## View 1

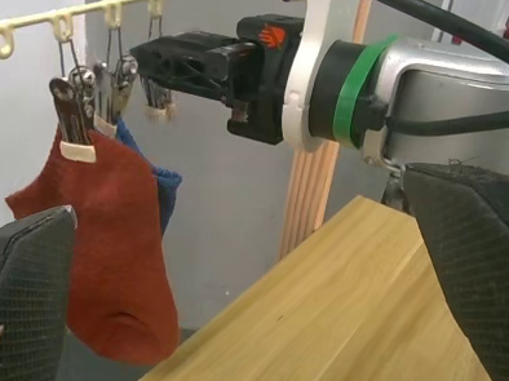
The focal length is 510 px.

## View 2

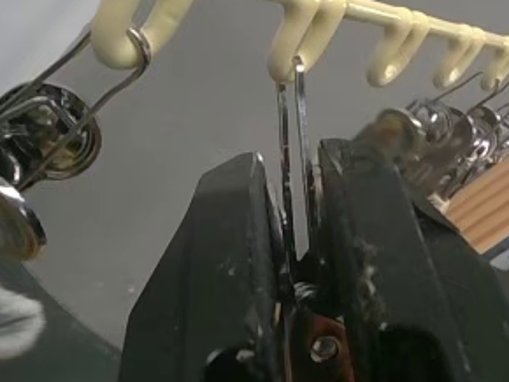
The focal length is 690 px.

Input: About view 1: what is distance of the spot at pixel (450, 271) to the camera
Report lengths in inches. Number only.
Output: 3.8
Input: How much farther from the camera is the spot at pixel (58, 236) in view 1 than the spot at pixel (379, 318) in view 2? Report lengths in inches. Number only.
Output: 1.2
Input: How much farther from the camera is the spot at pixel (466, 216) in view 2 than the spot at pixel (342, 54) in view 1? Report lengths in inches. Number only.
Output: 10.9
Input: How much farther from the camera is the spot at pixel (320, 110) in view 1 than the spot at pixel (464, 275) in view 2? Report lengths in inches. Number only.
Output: 6.2
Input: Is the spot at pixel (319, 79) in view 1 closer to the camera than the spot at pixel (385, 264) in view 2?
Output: no
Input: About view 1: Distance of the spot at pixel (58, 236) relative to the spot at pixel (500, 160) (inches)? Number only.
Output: 6.8
